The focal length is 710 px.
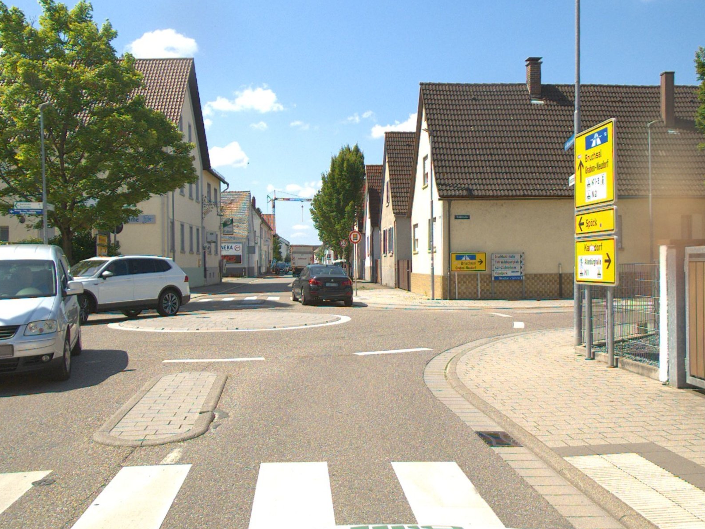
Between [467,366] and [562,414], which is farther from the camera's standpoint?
[467,366]

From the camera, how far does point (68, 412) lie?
752 centimetres

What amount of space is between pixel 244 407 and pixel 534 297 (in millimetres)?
21741

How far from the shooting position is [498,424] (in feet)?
22.8

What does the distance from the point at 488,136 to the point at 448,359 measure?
787 inches

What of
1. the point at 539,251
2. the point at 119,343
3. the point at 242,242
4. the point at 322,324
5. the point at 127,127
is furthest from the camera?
the point at 242,242

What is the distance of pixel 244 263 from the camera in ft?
257

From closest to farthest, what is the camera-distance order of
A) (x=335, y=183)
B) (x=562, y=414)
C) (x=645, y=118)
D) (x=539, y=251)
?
(x=562, y=414)
(x=539, y=251)
(x=645, y=118)
(x=335, y=183)

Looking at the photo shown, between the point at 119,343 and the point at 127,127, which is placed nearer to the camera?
the point at 119,343

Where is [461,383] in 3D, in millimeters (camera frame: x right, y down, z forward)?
(1363, 1416, 8911)

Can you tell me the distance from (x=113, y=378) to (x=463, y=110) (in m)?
23.8

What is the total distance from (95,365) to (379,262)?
1575 inches

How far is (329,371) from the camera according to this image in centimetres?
1005

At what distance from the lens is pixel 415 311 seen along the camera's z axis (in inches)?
845

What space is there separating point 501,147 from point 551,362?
20115 millimetres

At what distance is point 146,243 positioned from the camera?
3983cm

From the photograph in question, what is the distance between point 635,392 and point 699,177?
2406 centimetres

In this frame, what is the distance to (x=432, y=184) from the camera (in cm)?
2962

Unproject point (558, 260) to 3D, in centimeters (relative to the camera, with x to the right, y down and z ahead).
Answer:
(815, -13, 2796)

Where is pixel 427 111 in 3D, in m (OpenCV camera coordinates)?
(3.21, -6.23, 30.34)

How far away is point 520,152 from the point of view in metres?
29.2

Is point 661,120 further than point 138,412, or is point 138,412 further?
point 661,120

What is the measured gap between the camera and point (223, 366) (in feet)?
34.1
